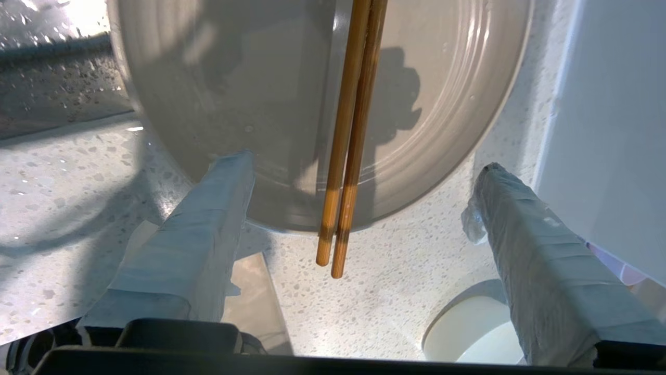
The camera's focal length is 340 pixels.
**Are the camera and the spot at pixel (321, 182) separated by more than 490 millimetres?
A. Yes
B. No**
B. No

